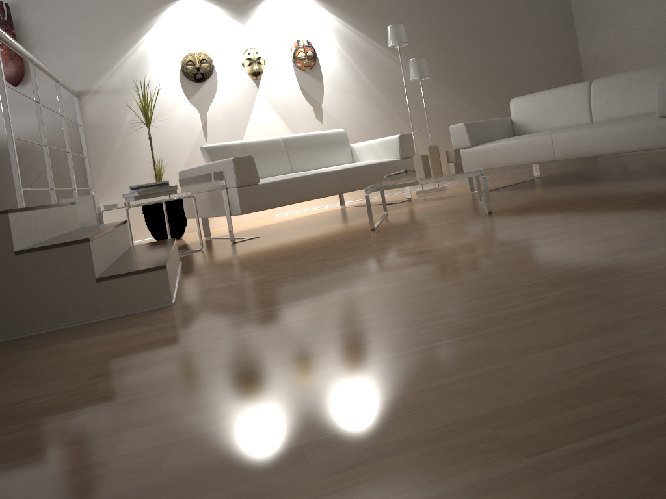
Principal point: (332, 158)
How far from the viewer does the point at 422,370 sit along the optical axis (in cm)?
109

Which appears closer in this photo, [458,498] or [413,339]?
[458,498]

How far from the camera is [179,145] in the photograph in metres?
5.56

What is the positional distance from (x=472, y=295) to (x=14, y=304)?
1578 mm

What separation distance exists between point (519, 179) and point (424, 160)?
2.26 m

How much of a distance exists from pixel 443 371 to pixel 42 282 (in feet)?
5.17

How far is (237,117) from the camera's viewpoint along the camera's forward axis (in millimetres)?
5707

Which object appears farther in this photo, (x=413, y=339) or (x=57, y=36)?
(x=57, y=36)

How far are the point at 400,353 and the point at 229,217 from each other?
9.27 feet

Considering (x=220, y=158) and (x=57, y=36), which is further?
(x=57, y=36)

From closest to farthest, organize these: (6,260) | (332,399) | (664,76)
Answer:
(332,399) < (6,260) < (664,76)

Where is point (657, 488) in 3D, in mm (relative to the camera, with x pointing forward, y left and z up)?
(639, -365, -371)

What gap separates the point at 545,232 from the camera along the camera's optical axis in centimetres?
233

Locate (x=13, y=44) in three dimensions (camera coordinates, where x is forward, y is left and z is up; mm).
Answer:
(3441, 1928, 689)

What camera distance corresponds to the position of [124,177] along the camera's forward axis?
17.8 feet

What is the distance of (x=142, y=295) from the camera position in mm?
2112

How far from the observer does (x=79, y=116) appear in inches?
210

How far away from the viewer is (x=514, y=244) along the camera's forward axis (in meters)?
2.19

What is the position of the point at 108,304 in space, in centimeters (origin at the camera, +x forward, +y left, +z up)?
(208, 82, -53)

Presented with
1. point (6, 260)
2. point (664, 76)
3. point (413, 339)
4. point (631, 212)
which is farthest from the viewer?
point (664, 76)

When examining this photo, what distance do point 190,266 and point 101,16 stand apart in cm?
338

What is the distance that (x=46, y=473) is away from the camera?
3.04 feet

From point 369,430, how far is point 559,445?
0.92 ft
